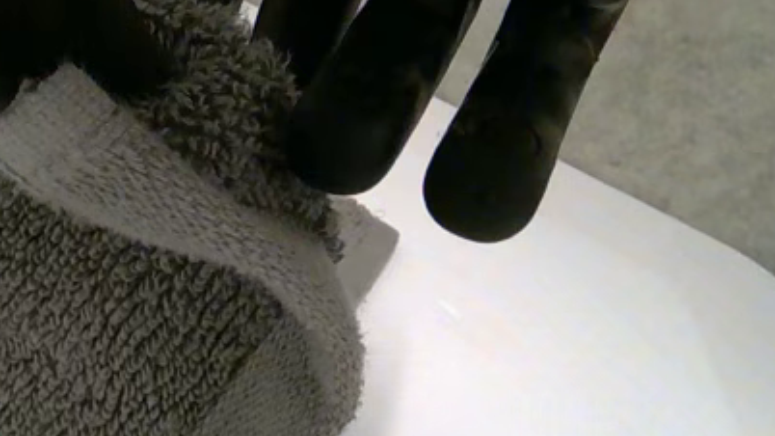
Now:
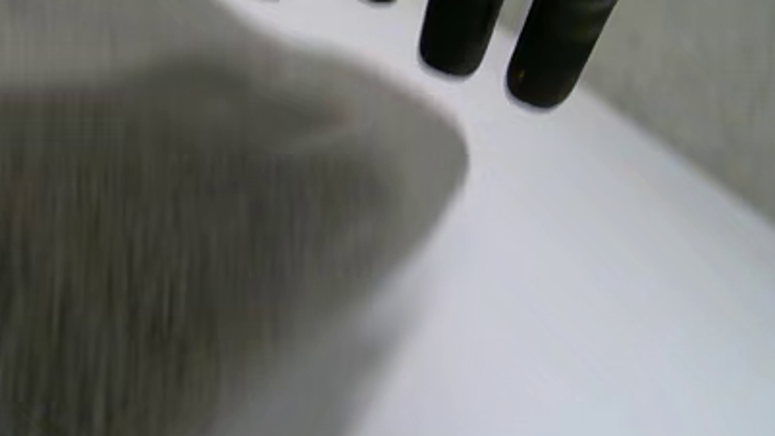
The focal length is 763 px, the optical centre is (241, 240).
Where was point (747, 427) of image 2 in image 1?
out of view
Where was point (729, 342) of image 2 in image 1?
[555, 390]
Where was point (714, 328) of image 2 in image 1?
[536, 379]
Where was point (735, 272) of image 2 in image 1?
[551, 307]
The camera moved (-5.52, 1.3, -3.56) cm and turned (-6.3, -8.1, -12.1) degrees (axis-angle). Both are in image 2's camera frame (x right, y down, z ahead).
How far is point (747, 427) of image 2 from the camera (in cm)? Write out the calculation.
In image 1: out of view, so can't triangulate
Depth by eye ≈ 28.6 cm
